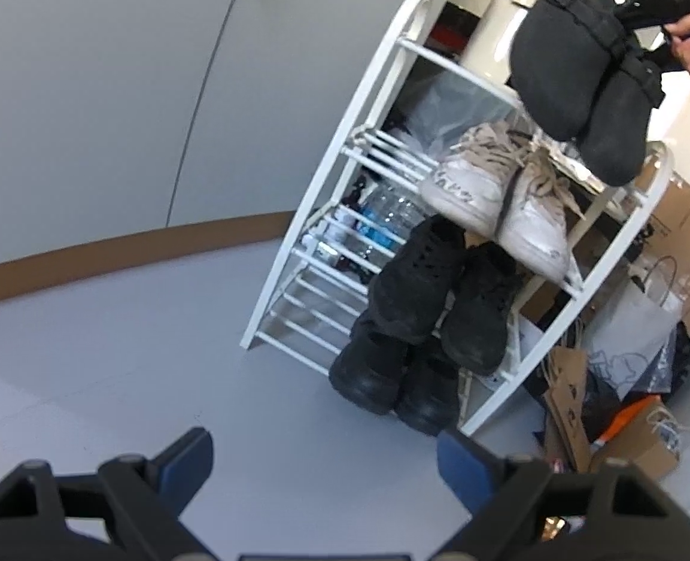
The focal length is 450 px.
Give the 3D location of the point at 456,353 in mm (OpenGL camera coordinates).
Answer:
(153, -97, -582)

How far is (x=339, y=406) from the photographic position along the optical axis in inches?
29.18

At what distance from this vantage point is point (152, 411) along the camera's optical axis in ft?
1.890

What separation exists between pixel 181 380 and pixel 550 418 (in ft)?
2.494

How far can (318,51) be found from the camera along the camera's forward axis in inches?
28.23

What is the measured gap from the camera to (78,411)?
1.705 ft

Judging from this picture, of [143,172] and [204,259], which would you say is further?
[204,259]

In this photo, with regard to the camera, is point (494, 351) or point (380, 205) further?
point (380, 205)

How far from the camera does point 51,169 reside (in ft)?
1.683

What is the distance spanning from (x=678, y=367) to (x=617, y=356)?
21.0 cm

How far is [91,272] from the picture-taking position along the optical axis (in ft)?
2.298

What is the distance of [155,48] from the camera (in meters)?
0.511

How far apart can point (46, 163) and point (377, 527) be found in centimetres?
71.8

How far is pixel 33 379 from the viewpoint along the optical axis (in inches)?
20.38

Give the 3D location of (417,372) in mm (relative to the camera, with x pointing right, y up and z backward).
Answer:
(122, -153, -722)

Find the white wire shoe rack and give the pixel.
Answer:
(389,234)

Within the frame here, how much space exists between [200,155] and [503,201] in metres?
0.491

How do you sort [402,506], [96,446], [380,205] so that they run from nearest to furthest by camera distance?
[96,446] → [402,506] → [380,205]
